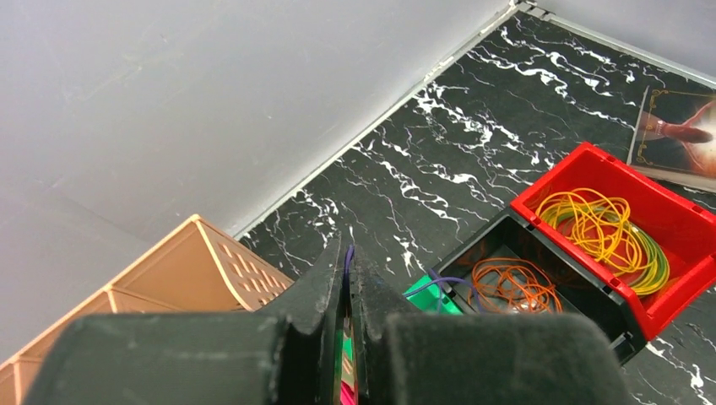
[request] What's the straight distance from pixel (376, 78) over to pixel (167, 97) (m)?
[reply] Approximately 0.315m.
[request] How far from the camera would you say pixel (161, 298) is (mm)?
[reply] About 304mm.
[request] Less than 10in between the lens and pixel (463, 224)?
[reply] no
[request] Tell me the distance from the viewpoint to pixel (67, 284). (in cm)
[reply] Close to 49.6cm.
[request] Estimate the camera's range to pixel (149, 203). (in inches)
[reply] Close to 19.4in.
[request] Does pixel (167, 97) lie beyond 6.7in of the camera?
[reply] yes
